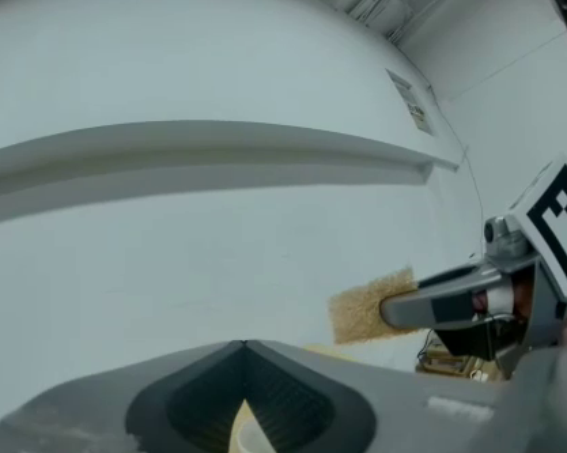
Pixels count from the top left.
As far as I can tell, pixel (203,287) is 57.2 cm from the camera.
The range offset of pixel (60,204) beyond pixel (370,314) is 20.0 cm.
The depth gap between pixel (290,306) and the farther pixel (317,248) is 10.7 cm.
Pixel (414,169) lies at a distance from pixel (317,248) of about 115.1 cm.
Measured from the camera, pixel (355,305) is 19.4 cm away.
Measured from the camera, pixel (414,169) is 143.5 cm away.
A string stretched from pixel (355,305) to pixel (290,306) would measure 55.9 cm.
